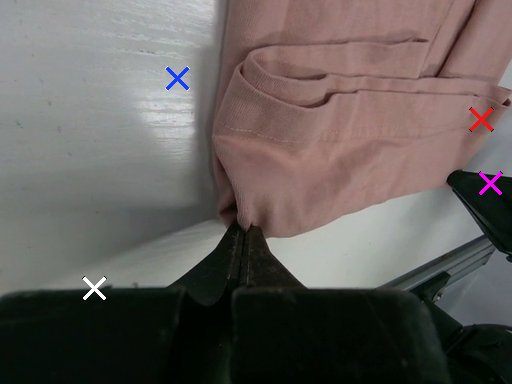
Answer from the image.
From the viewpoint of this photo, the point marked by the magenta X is 0.26 meters away.
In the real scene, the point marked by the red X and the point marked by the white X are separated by 0.29 meters, point to point.
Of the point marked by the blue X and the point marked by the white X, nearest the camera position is the point marked by the blue X.
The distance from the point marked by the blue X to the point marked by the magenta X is 0.27 meters.
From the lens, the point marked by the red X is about 0.24 meters away.
